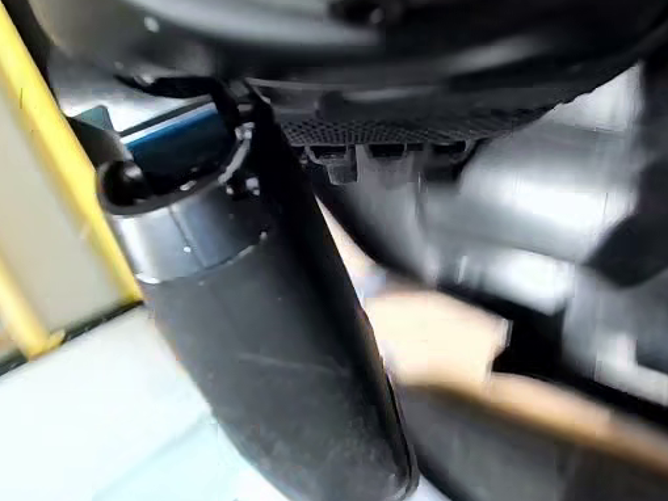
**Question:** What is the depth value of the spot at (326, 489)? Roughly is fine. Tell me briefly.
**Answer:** Measured from the camera, the spot at (326, 489) is 3 inches away.

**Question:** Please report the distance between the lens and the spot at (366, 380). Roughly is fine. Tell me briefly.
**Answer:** The distance from the camera to the spot at (366, 380) is 3 inches.

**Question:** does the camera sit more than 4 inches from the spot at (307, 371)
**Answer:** no

